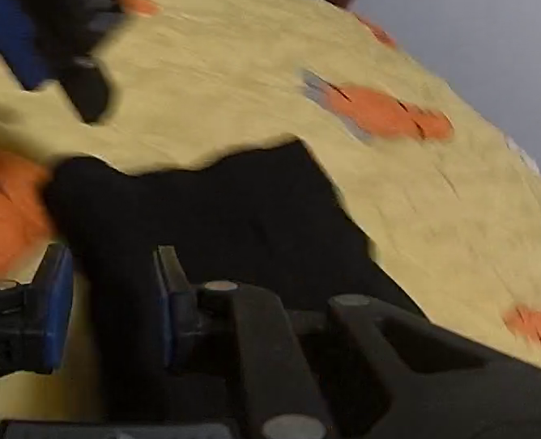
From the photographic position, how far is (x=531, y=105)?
1235 millimetres

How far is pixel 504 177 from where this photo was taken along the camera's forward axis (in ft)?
1.997

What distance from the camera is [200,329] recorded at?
0.098 m

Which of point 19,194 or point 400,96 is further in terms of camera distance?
point 400,96

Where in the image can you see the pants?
(219,213)

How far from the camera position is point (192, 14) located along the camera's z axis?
0.500m

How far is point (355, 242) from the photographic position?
0.333 meters

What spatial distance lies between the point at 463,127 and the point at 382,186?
29.4 cm

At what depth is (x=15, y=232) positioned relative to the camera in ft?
0.722

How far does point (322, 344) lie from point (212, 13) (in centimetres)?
48.3

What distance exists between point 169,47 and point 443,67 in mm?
1069

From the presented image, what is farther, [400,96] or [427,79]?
[427,79]

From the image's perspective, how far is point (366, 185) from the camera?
1.368 ft

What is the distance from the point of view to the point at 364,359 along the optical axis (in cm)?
7.9

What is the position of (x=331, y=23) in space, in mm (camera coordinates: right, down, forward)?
(83, -241, 728)

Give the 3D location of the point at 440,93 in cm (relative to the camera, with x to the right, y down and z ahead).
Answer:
(22.2, -15.2, 74.1)

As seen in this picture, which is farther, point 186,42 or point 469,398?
point 186,42

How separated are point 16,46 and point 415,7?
131.9cm
